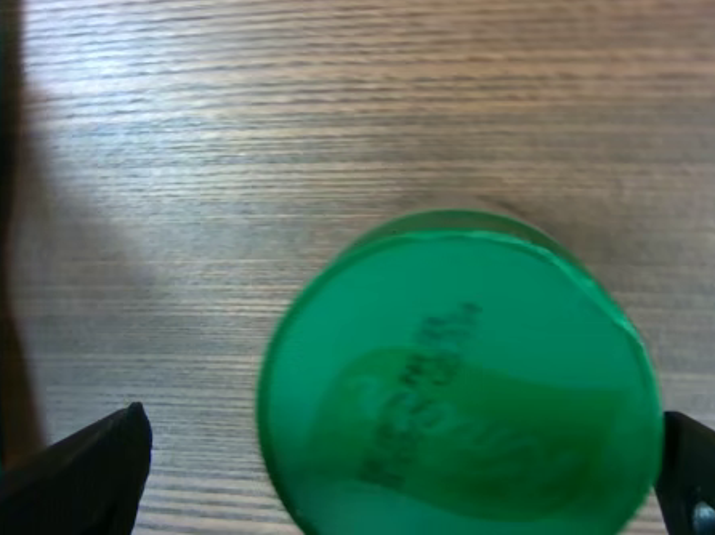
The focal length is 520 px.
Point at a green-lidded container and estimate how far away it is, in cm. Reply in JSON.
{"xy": [460, 412], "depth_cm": 8.3}
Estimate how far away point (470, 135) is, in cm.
15.8
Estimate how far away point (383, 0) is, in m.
0.155
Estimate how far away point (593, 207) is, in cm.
15.7
